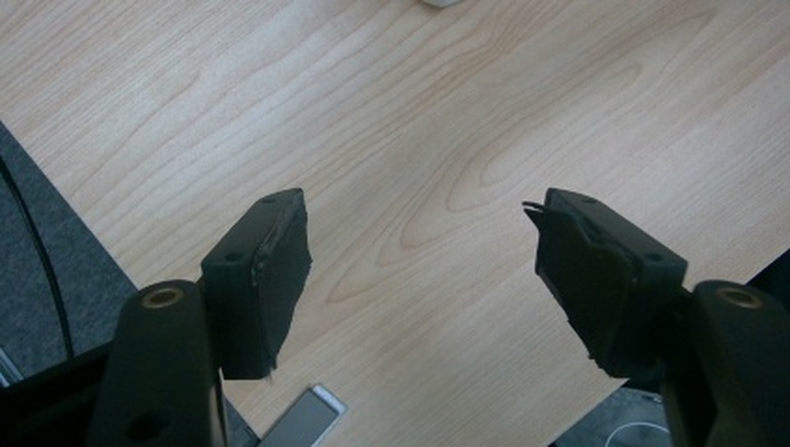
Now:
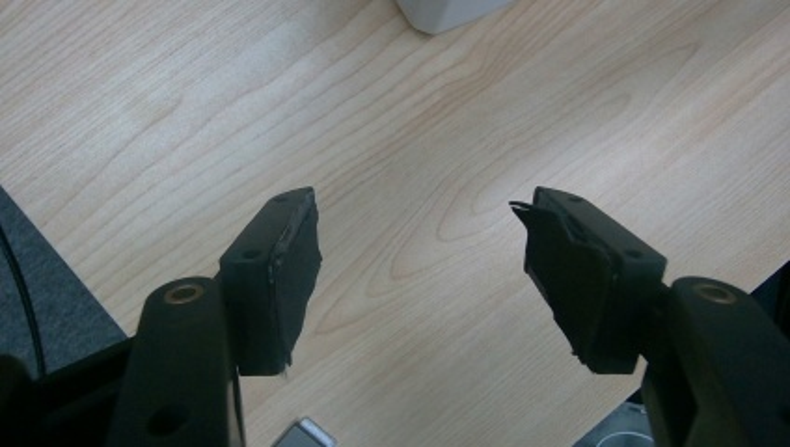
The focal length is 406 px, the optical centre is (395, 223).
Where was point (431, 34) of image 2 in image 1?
[440, 7]
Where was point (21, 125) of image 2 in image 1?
[50, 101]
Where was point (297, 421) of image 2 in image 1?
[309, 387]
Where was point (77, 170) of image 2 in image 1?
[101, 143]
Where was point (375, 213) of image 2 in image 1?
[385, 184]
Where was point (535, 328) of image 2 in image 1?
[545, 299]
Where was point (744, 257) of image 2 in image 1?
[761, 229]
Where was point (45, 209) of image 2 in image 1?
[72, 181]
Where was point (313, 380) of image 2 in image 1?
[326, 347]
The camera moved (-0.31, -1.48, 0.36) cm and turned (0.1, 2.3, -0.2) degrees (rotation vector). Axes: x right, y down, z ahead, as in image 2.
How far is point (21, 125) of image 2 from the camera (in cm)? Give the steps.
Match in image 1: (50, 101)
Lens distortion: small
Corrected for the turn = (50, 101) rotated by (-0.1, -2.3, 0.2) degrees = (22, 96)
Shift in y = 96 - 125 = -29 px
Pixels from centre = 96 - 223 = -127 px
Depth = (focal length · move down - pixels from centre · move ahead) / shift = (406 · (-1.48) - (-127) · 0.36) / (-29) = (-600.88 - (-45.72)) / (-29) = -555.16 / (-29) = 19.1 cm
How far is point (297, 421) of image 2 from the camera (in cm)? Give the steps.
Match in image 1: (309, 387)
Lens distortion: small
Corrected for the turn = (309, 387) rotated by (-0.1, -2.3, 0.2) degrees = (291, 389)
Shift in y = 389 - 421 = -32 px
Pixels from centre = 389 - 223 = 166 px
Depth = (focal length · move down - pixels from centre · move ahead) / shift = (406 · (-1.48) - 166 · 0.36) / (-32) = (-600.88 - 59.76) / (-32) = -660.64 / (-32) = 20.6 cm
